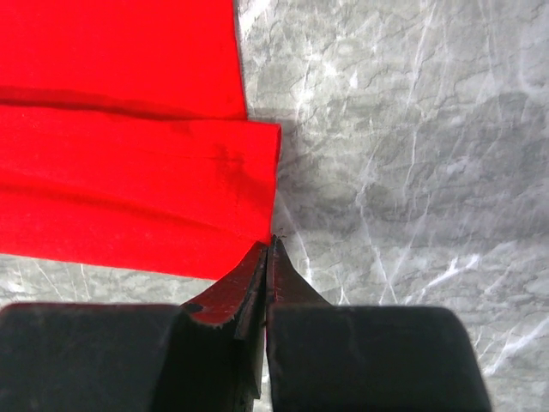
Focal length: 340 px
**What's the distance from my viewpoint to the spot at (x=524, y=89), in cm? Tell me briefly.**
Around 12.0 centimetres.

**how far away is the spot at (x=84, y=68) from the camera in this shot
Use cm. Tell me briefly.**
About 14.5 centimetres.

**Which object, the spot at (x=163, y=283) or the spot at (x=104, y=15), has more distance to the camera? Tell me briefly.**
The more distant is the spot at (x=163, y=283).

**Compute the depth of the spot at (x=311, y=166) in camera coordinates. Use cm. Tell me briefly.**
It's about 14.9 centimetres away.

